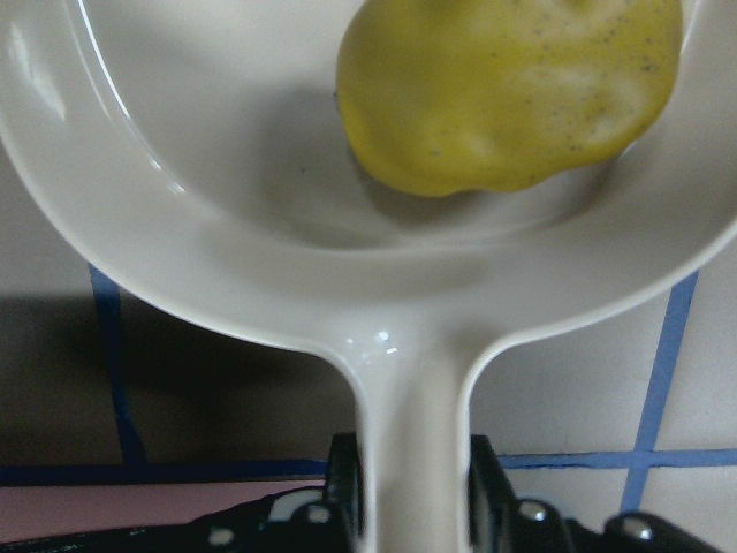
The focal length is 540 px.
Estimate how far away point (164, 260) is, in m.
0.157
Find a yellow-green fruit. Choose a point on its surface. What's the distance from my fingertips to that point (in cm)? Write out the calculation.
Where the fingertips would meet: at (410, 469), depth ≈ 16.0 cm
Yellow-green fruit: at (466, 95), depth ≈ 13.5 cm
Forward = object depth - fingertip depth = 13.5 - 16.0 = -2.5 cm
Right of the fingertips ≈ 1.2 cm
Down from the fingertips ≈ -10.3 cm
Total distance = √(forward² + right² + down²) = √((-2.5)² + 1.2² + (-10.3)²) = 10.7 cm
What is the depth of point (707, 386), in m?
0.245
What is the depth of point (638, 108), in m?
0.139
